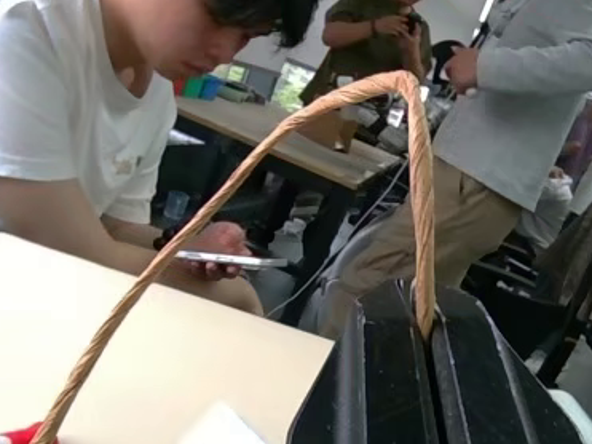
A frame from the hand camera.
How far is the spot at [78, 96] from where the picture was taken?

The depth is 77.8 centimetres.

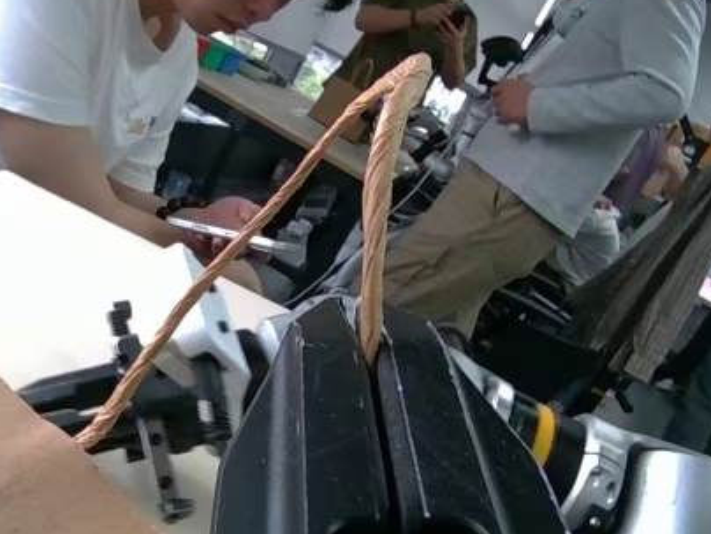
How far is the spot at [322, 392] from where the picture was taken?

The depth is 6.9 centimetres.

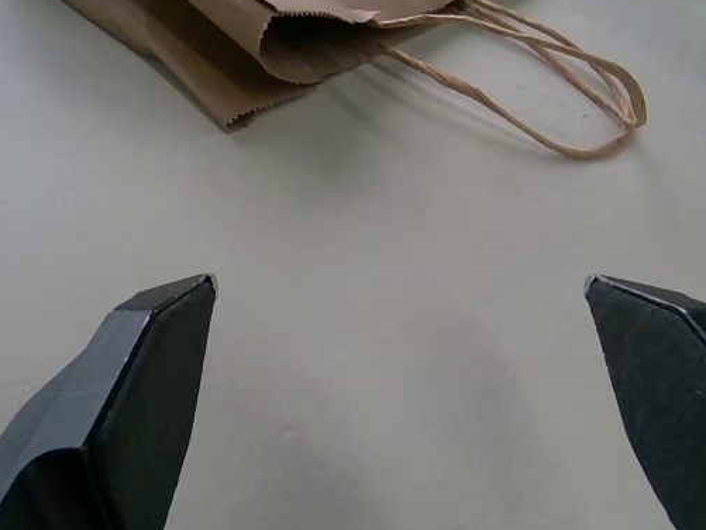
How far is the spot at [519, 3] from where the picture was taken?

The depth is 26.2 centimetres.

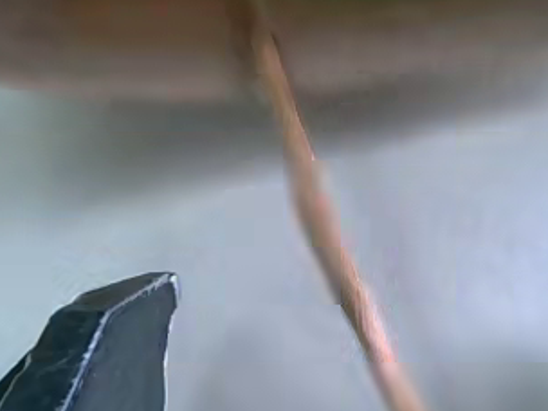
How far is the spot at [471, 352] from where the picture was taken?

The depth is 12.1 centimetres.

